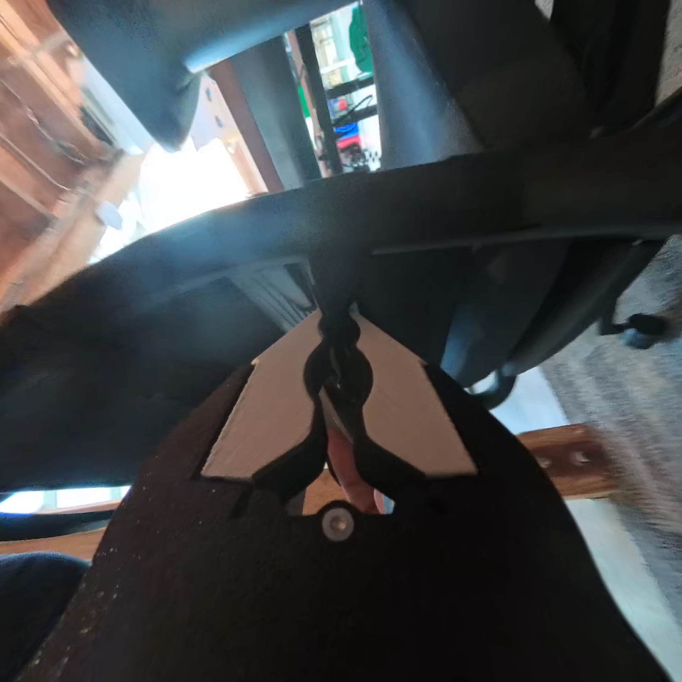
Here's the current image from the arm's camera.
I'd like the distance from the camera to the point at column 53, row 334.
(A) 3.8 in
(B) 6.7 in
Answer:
B
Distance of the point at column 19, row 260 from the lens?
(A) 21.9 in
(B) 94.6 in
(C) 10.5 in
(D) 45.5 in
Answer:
B
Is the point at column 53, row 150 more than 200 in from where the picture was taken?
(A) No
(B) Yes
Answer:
A
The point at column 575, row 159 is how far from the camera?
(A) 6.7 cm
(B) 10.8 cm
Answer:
B
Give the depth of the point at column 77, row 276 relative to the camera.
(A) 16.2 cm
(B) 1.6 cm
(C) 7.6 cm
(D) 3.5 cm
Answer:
A
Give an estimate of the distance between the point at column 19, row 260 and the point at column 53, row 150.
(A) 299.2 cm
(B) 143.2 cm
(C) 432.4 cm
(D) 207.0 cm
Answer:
B
